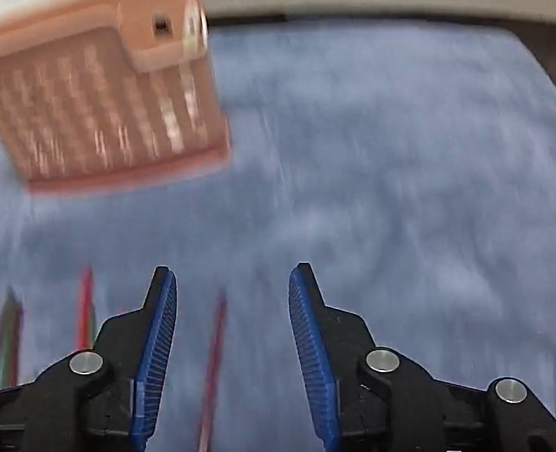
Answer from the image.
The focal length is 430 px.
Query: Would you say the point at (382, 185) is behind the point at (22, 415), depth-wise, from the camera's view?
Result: Yes.
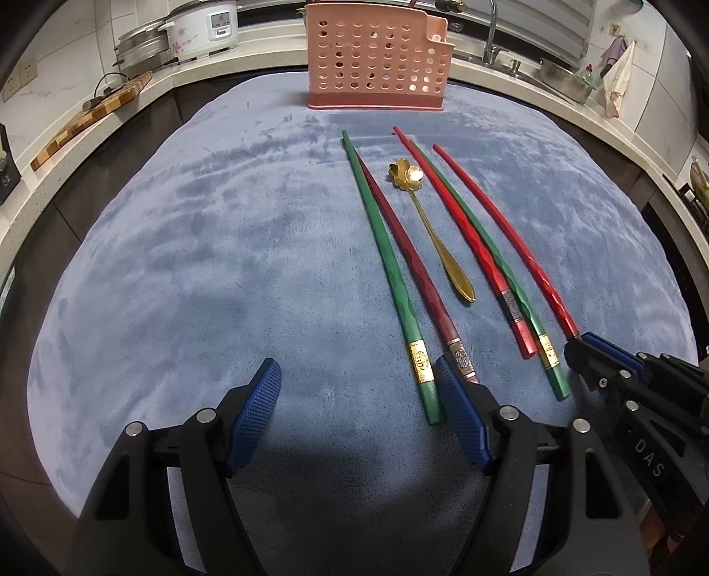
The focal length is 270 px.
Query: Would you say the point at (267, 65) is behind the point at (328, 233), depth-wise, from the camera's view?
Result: Yes.
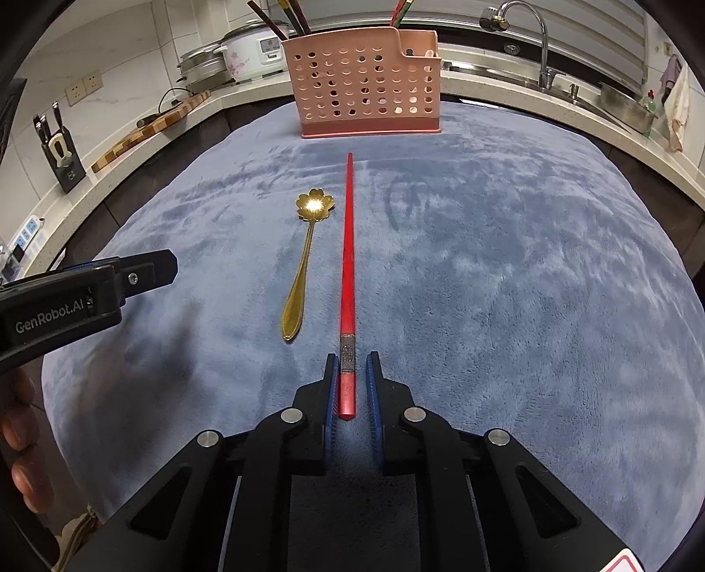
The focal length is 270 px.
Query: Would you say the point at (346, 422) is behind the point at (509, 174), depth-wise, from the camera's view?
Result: No.
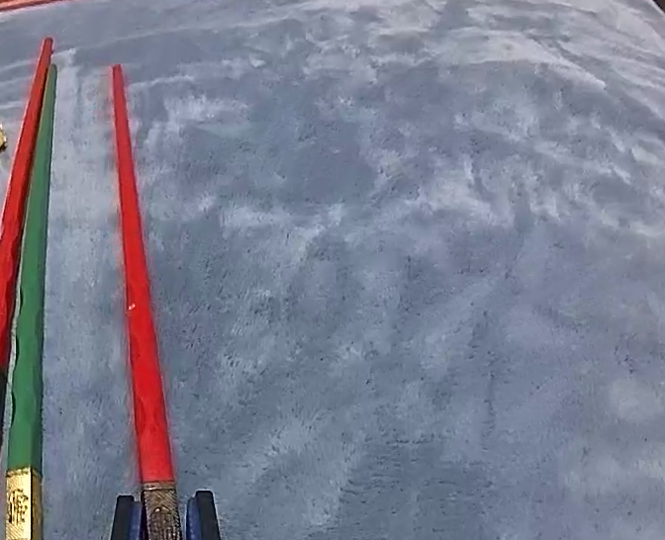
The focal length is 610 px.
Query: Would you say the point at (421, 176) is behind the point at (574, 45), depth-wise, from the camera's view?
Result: No.
